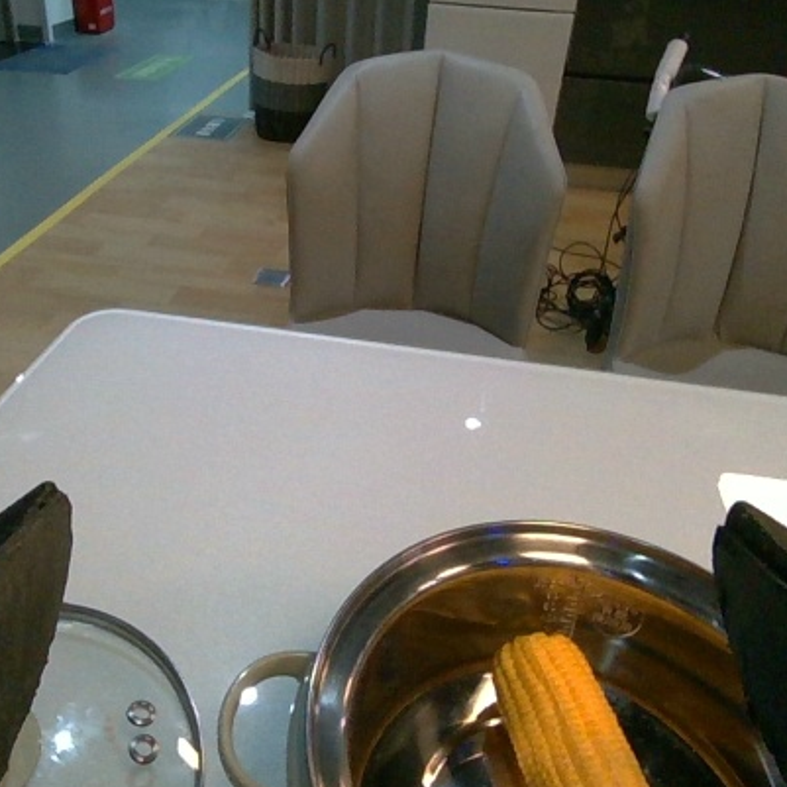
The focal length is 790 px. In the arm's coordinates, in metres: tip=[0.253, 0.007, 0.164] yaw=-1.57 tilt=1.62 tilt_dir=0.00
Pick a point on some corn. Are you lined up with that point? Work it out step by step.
Corn: pixel (576, 758)
Going straight down, the gripper lands: below the image
Offset right in the image: about 0.115 m
Offset up in the image: about 0.145 m
Image right, in the arm's axes = (cos(yaw), sin(yaw)) = (cos(-1.57), sin(-1.57)) = (0.001, -1.000)
Image up, in the arm's axes = (-sin(yaw), cos(yaw)) = (1.000, 0.001)
Move = offset right * image right + offset up * image up = 0.115 * (0.001, -1.000) + 0.145 * (1.000, 0.001) = (0.145, -0.115) m
Target = tip + move = (0.253, 0.007) + (0.145, -0.115) = (0.398, -0.108) m
Length of the move = sqrt(0.145^2 + (-0.115)^2) = 0.185 m
Lined up (within 0.02 m)? 0.185 >= 0.02, so no
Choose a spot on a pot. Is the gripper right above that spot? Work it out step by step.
Pot: pixel (395, 725)
Going straight down, the gripper lands: below the image
Offset right in the image: about 0.039 m
Offset up in the image: about 0.177 m
Image right, in the arm's axes = (cos(yaw), sin(yaw)) = (cos(-1.57), sin(-1.57)) = (0.001, -1.000)
Image up, in the arm's axes = (-sin(yaw), cos(yaw)) = (1.000, 0.001)
Move = offset right * image right + offset up * image up = 0.039 * (0.001, -1.000) + 0.177 * (1.000, 0.001) = (0.177, -0.039) m
Target = tip + move = (0.253, 0.007) + (0.177, -0.039) = (0.430, -0.032) m
Length of the move = sqrt(0.177^2 + (-0.039)^2) = 0.181 m
Lined up (within 0.02 m)? 0.181 >= 0.02, so no
